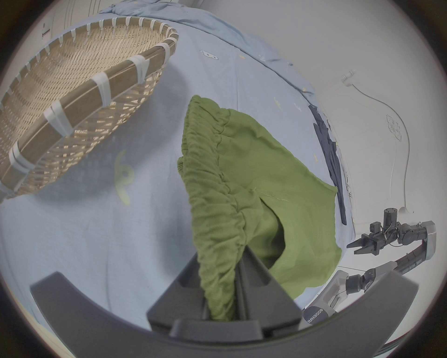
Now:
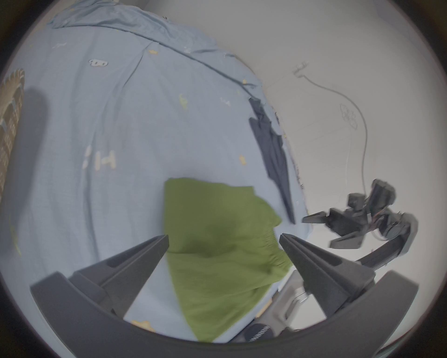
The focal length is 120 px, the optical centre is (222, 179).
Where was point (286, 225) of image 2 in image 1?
[340, 224]
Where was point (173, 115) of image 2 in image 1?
[276, 113]
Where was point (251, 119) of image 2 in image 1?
[314, 124]
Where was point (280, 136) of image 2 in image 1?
[334, 143]
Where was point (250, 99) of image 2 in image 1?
[309, 106]
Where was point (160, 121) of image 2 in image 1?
[271, 115]
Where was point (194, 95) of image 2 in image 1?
[280, 99]
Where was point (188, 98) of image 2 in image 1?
[279, 101]
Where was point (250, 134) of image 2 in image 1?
[316, 137]
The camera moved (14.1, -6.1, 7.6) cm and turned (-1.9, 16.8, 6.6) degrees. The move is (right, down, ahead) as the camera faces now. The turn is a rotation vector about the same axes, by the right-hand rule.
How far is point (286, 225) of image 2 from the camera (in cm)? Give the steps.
In image 1: (340, 224)
Lens distortion: too large to triangulate
Depth by eye: about 44.1 cm
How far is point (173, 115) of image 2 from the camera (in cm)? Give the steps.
In image 1: (276, 113)
Lens distortion: too large to triangulate
Depth by eye: about 22.6 cm
